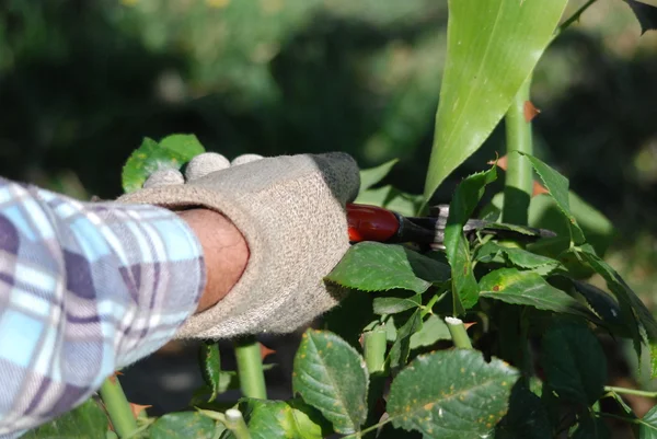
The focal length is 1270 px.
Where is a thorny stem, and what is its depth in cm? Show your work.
Pixel: (518, 161)
Opposite edges: (516, 223), (527, 78)
Apparent size = sqrt((527 - 516)**2 + (223 - 78)**2) = 145 px
True size ~ 9.6 cm
Depth = focal length * true size / apparent size = 1270 * 9.6 / 145 = 84.1 cm
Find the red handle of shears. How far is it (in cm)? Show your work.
Pixel: (371, 223)
Opposite edges: (347, 219), (399, 228)
Apparent size = sqrt((399 - 347)**2 + (228 - 219)**2) = 53 px
True size ~ 3.3 cm
Depth = focal length * true size / apparent size = 1270 * 3.3 / 53 = 79.1 cm
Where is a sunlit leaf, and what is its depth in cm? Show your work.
Pixel: (387, 268)
Opposite edges: (335, 267), (448, 272)
Apparent size = sqrt((448 - 335)**2 + (272 - 267)**2) = 113 px
True size ~ 6.3 cm
Depth = focal length * true size / apparent size = 1270 * 6.3 / 113 = 70.8 cm
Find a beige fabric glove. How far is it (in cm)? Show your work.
Pixel: (269, 230)
Opposite edges: (252, 156), (287, 331)
Apparent size = sqrt((287 - 252)**2 + (331 - 156)**2) = 178 px
True size ~ 10.6 cm
Depth = focal length * true size / apparent size = 1270 * 10.6 / 178 = 75.6 cm
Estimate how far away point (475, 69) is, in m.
0.735
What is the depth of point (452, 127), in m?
0.733
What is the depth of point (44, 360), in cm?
58.2
